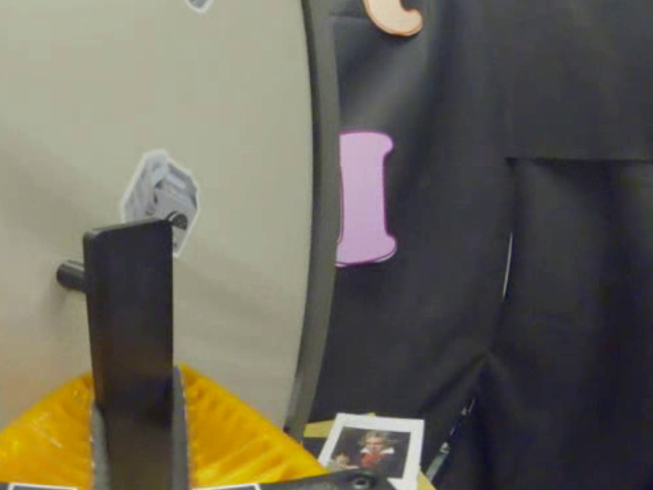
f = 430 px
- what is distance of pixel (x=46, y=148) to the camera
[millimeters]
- approx. 120 millimeters
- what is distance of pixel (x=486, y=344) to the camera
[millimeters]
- approx. 1026 millimeters
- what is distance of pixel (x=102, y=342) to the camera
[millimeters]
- approx. 102 millimeters
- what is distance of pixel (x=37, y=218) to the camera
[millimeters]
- approx. 122 millimeters
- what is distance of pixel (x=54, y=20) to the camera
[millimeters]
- approx. 110 millimeters
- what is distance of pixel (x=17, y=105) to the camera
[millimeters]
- approx. 111 millimeters
